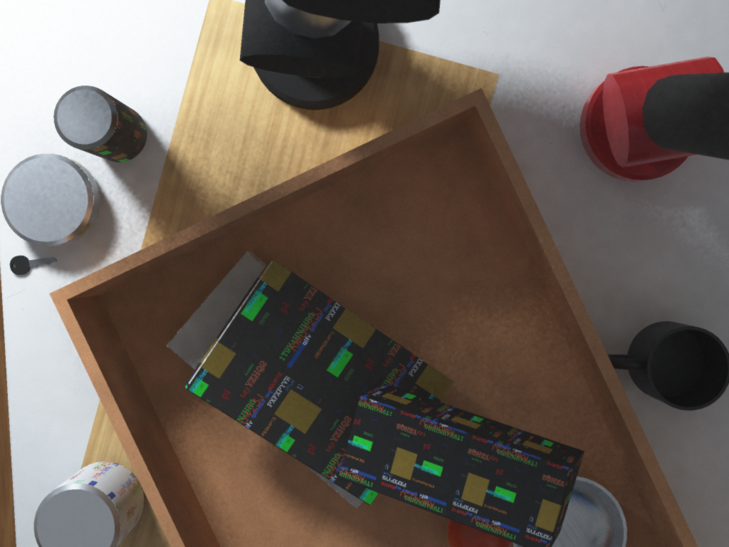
Query: For this image, determine the depth of the mug at pixel <677, 365>.
Result: 105.3cm
Query: Checking: how far is the can at pixel <100, 124> from my camera right now?
Result: 92.0cm
Query: What is the direct line distance between the surface at <502, 88> and the book at pixel <304, 371>?
Result: 32.7cm
